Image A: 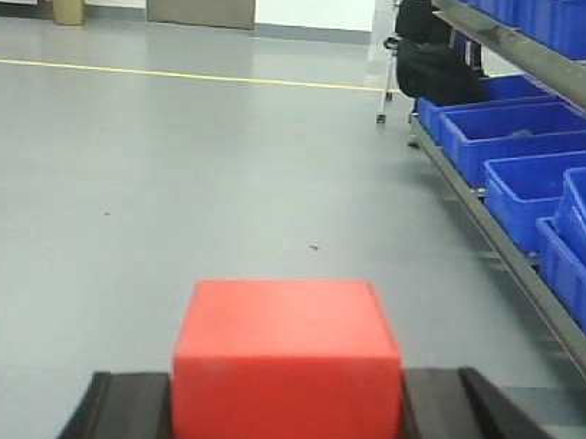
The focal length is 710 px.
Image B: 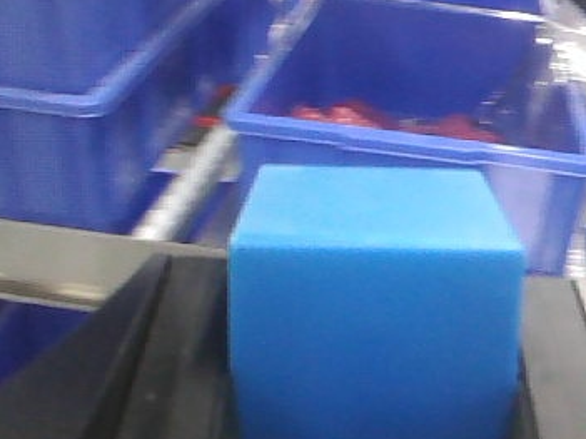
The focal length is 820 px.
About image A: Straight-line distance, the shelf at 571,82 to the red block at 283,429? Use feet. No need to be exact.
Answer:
approx 6 ft
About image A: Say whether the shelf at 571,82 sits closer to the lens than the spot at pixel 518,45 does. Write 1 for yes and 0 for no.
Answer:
1
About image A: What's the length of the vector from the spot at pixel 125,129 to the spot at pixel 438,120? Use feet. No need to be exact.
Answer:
5 ft
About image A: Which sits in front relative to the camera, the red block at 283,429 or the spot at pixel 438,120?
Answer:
The red block at 283,429 is closer to the camera.
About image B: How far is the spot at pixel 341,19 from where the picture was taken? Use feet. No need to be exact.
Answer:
It's 4 ft away.
